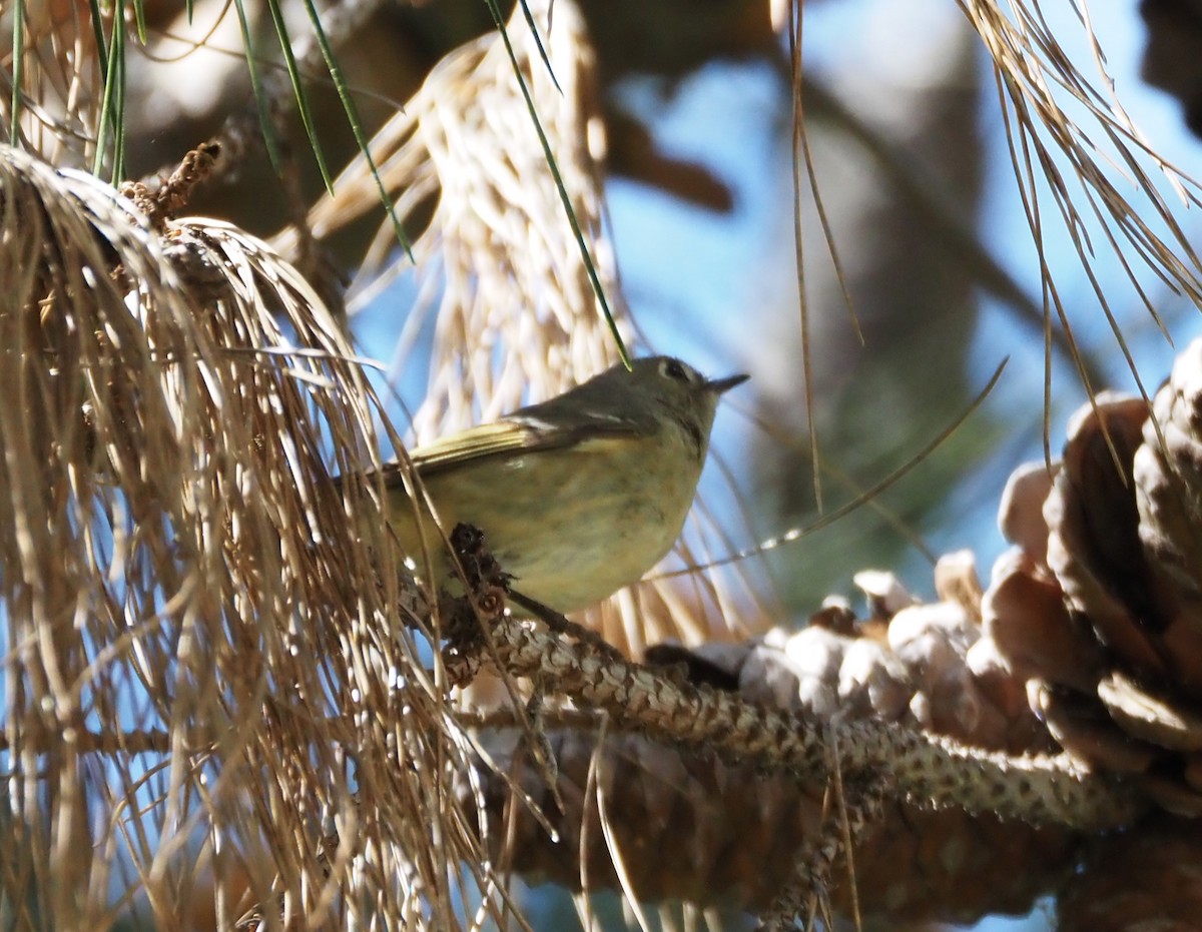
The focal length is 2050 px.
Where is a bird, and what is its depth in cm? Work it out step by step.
Location: (566, 482)
Endpoints: (397, 540), (746, 377)
Span in the image = sqrt((746 - 397)**2 + (540 - 377)**2) = 385 px
True span ~ 7.2 cm
Depth = focal length * true span / span in the image = 2050 * 7.2 / 385 = 38.3 cm
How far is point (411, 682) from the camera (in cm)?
24.3
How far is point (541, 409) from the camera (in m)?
0.367
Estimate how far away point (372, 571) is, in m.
0.243
